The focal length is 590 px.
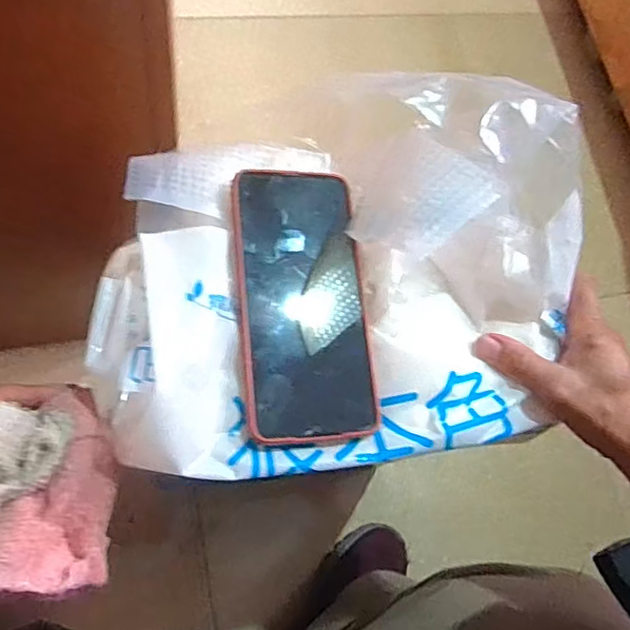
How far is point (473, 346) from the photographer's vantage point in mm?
380

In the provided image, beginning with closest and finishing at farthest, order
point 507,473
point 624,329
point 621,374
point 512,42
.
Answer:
point 621,374
point 507,473
point 624,329
point 512,42

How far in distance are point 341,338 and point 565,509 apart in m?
0.65

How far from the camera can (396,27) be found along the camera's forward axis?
3.560 ft

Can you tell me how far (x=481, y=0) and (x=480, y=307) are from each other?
0.98 m

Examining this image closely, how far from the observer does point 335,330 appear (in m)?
0.35

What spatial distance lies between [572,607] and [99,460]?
1.073ft

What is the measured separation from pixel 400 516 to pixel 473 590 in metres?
0.36

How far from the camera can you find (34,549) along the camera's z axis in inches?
11.81

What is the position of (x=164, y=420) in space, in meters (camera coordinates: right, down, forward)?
(-0.076, 0.054, 0.299)

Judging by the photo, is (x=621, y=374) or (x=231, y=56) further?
(x=231, y=56)

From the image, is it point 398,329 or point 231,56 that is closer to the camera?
point 398,329

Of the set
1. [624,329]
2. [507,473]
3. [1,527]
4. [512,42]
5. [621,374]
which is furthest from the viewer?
[512,42]

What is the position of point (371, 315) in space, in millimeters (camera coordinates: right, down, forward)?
(35, 0, 363)

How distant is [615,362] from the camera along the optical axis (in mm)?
356

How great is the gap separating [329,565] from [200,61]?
2.656ft

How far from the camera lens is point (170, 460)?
30.3 centimetres

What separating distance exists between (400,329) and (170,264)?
0.14 meters

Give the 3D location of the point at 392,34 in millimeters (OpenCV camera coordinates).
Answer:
(142, -515, 1080)

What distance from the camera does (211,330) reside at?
323mm

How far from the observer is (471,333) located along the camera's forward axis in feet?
1.26

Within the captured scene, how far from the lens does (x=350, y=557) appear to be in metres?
0.74

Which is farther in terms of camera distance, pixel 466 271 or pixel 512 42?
pixel 512 42
